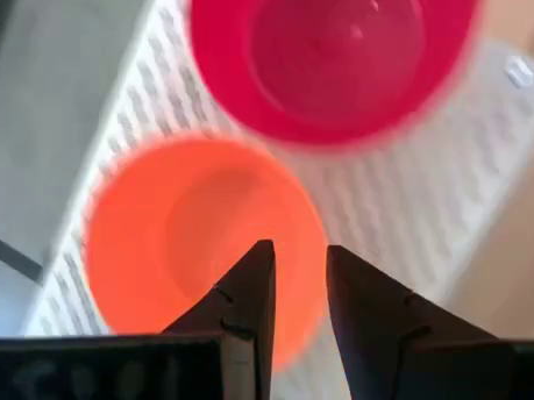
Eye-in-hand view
The in-plane displacement between the gripper axis and the red bowl at (327, 56) amounts to twenty millimetres to the right and fifty-six millimetres up.
Centering the tool tip on the orange bowl at (203, 197) calls for a sideways translation of forty-seven millimetres to the left.
